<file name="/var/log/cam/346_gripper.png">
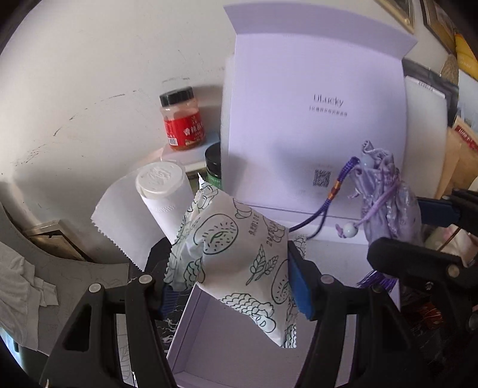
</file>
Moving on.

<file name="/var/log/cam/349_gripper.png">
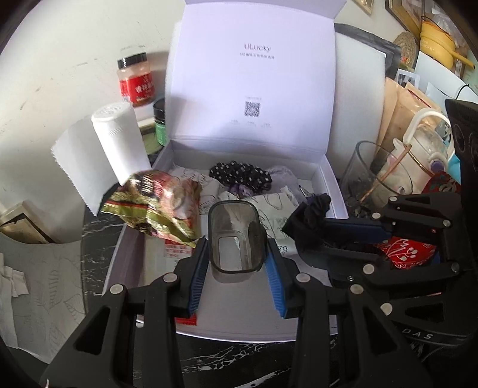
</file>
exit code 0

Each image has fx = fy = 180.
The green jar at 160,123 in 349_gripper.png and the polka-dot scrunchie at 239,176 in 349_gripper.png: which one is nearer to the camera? The polka-dot scrunchie
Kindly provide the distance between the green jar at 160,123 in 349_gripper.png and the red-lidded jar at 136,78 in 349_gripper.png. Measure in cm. 12.9 centimeters
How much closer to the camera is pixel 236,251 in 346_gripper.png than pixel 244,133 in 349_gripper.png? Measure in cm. 18.0 centimeters
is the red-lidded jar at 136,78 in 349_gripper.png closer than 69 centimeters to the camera Yes
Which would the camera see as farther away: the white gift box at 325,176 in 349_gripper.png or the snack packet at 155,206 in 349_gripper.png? The white gift box
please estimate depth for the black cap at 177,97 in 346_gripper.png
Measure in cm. 29.2 centimeters
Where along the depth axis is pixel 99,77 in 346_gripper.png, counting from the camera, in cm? 27.6 centimeters
